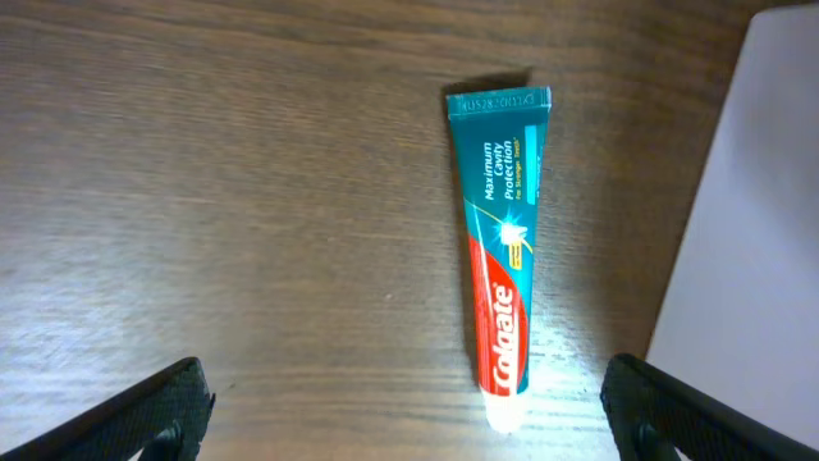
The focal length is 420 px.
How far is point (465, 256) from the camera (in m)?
0.173
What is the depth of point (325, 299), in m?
0.175
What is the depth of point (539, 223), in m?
0.170
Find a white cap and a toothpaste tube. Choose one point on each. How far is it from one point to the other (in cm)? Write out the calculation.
White cap: at (507, 409), depth: about 17.9 cm
Toothpaste tube: at (499, 119), depth: about 14.2 cm
Offset in the image plane: about 11.6 cm
Depth offset = 17.9 - 14.2 = 3.7 cm
Total distance = sqrt(offset in the image plane^2 + depth offset^2) = sqrt(11.6^2 + 3.7^2) = 12.2 cm
